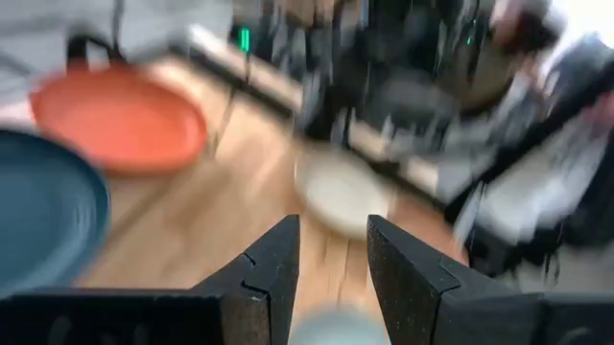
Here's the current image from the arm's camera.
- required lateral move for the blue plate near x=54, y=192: left
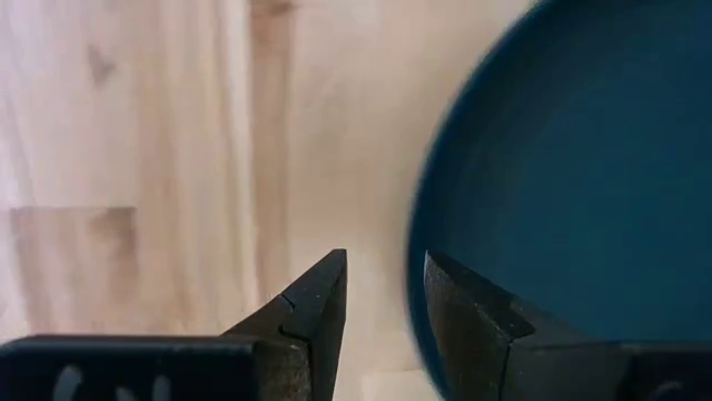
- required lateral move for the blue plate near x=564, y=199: right
